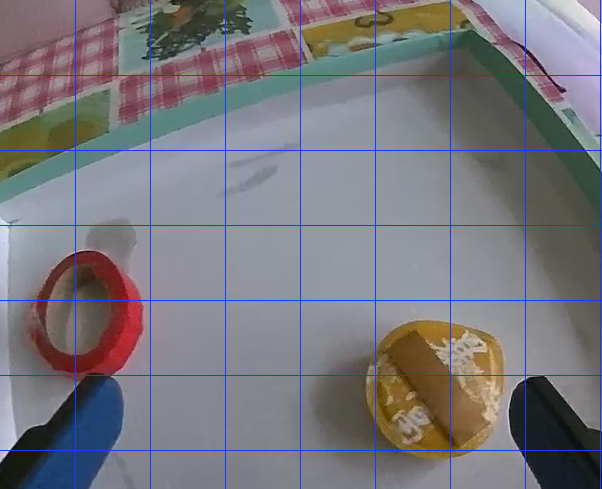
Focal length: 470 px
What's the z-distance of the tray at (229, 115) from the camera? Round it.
22 cm
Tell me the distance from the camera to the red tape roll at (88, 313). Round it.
20 cm
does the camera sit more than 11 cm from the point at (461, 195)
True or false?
True
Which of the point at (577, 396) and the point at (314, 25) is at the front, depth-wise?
The point at (577, 396)
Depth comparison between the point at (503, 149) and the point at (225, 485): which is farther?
The point at (503, 149)
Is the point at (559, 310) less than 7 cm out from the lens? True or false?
False
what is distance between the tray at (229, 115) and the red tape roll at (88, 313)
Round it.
12 cm
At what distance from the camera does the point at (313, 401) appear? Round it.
17 cm
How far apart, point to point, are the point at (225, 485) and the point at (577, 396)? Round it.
14 cm
